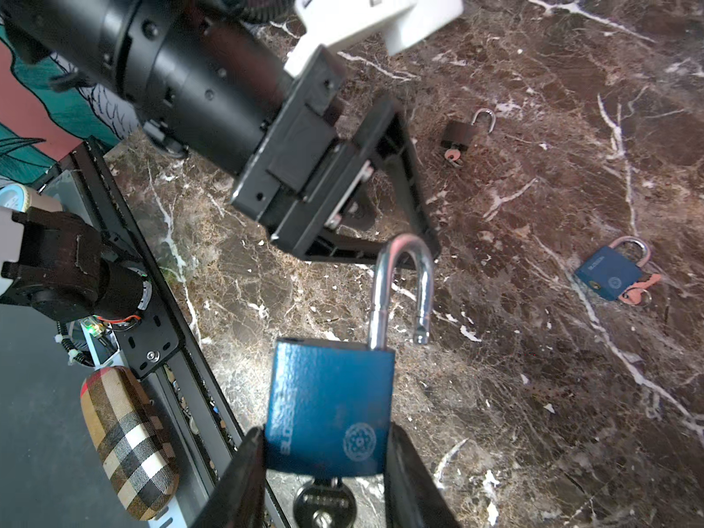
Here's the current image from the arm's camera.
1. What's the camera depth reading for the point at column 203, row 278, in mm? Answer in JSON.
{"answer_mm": 366}
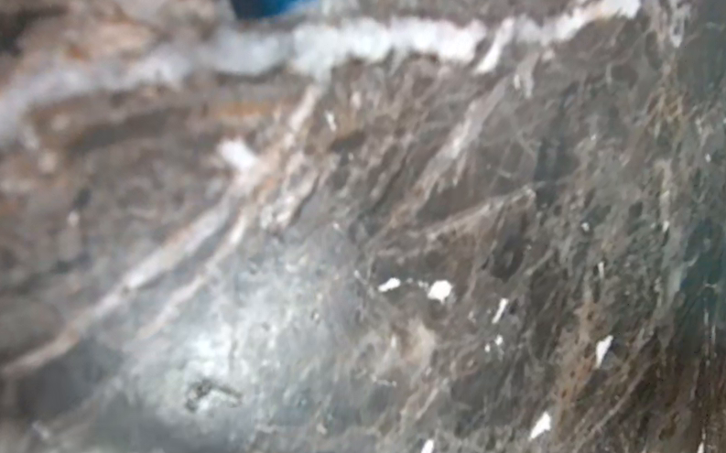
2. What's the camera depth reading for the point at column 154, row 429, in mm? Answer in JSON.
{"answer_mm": 74}
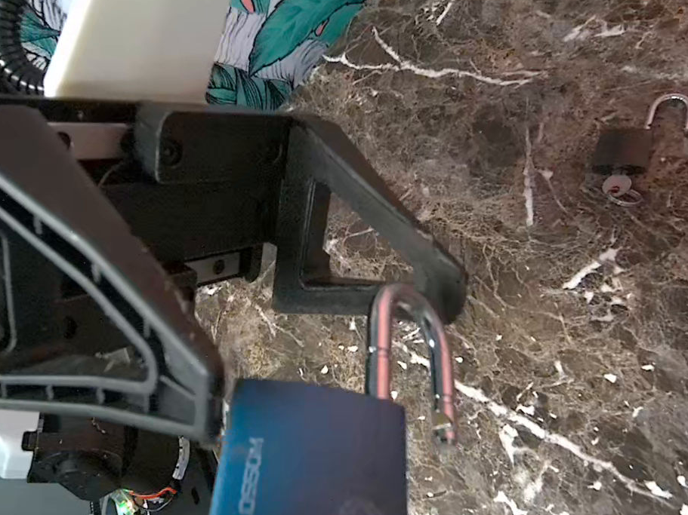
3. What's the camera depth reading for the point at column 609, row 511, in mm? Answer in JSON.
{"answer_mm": 293}
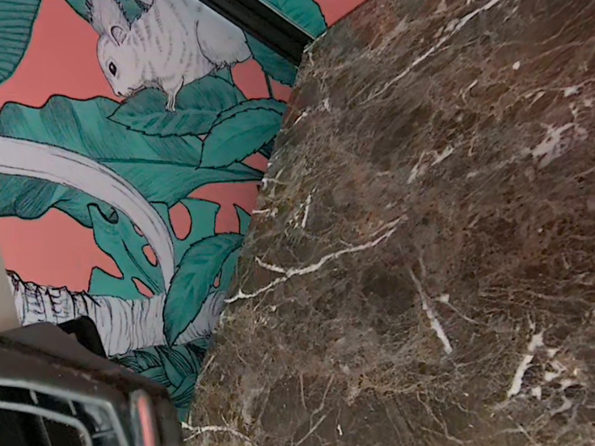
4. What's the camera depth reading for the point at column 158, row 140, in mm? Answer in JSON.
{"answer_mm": 744}
